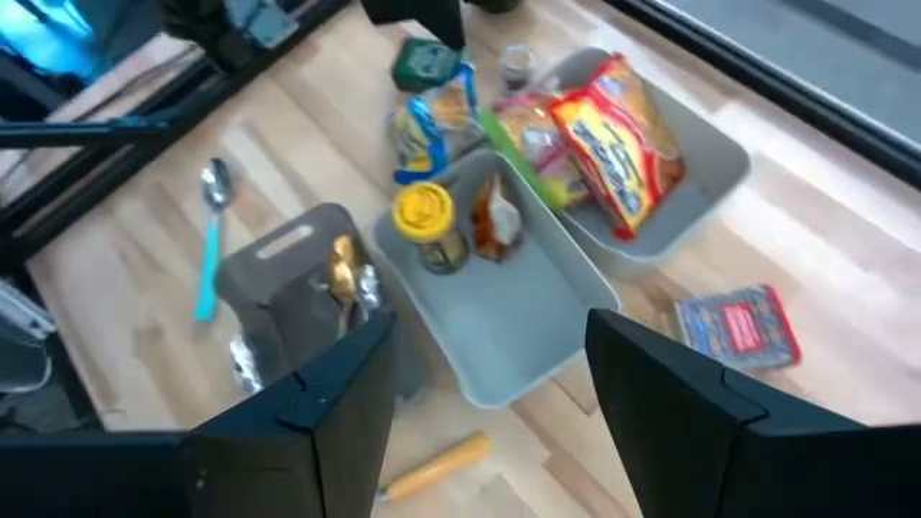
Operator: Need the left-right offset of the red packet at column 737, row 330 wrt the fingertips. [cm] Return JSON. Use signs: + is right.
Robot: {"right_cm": 20.8}
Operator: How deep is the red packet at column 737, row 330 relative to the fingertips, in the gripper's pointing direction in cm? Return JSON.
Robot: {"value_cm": 22.5}
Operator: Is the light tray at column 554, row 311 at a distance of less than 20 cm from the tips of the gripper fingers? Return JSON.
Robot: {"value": false}
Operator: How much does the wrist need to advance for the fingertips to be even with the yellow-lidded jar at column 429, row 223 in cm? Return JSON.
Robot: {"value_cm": 25.7}
